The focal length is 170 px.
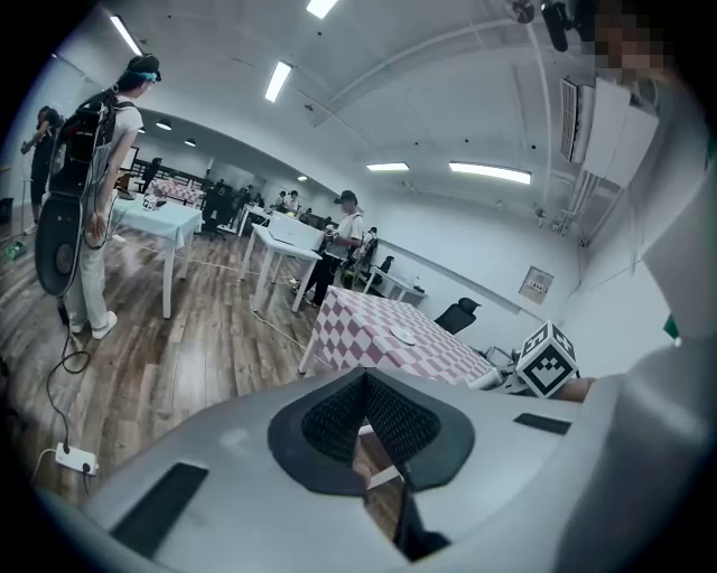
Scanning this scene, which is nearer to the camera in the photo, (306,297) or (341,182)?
(306,297)

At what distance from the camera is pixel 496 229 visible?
2.68 metres

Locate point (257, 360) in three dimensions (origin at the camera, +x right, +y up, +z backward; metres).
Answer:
(-0.780, -0.555, -1.083)

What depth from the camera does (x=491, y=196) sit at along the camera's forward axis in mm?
2591

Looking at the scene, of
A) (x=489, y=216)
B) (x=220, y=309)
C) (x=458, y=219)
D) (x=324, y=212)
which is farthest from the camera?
(x=324, y=212)

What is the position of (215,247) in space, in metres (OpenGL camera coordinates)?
(-2.519, 0.667, -2.346)

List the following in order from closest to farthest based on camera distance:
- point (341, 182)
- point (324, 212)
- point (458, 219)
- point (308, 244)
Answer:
point (308, 244) → point (458, 219) → point (341, 182) → point (324, 212)

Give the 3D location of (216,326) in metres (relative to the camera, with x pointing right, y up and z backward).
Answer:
(-1.202, -0.330, -1.131)

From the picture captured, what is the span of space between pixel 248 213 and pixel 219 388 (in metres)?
4.33

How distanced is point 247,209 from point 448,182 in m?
4.75

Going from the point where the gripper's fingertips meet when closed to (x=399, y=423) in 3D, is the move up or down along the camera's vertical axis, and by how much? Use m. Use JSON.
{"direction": "down", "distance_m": 0.017}

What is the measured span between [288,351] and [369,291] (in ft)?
10.21

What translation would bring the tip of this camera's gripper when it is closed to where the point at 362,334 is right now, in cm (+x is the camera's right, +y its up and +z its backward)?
(-0.6, -16.8, -65.7)

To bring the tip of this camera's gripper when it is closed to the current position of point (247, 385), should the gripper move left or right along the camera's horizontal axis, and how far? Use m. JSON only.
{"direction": "left", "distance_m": 0.744}

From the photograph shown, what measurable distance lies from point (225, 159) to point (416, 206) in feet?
16.45

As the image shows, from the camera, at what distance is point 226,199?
2264 mm

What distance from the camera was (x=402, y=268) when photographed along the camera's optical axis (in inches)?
160.43

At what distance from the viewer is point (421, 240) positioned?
3778 mm

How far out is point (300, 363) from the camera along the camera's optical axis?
120.0cm

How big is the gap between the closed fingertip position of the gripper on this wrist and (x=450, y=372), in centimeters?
81.1

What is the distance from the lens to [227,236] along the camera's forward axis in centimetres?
314.2

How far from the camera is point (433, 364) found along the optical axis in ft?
2.32

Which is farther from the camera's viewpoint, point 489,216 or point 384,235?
point 384,235

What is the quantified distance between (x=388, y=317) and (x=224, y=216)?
11.065 feet

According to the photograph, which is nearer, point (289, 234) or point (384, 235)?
point (289, 234)

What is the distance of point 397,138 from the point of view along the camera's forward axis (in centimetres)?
270.9

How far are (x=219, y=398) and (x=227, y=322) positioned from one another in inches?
28.80
